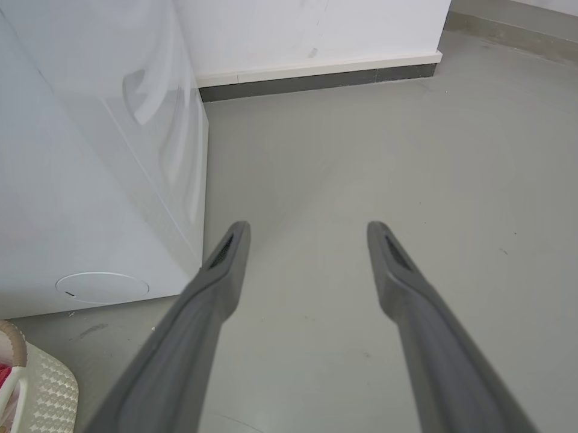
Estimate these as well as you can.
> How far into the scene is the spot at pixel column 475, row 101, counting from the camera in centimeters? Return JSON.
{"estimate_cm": 80.9}
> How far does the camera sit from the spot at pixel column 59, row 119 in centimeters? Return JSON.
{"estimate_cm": 22.0}
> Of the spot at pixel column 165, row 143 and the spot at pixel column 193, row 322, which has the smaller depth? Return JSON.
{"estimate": "spot at pixel column 193, row 322"}
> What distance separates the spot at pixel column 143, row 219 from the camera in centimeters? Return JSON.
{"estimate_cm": 32.7}
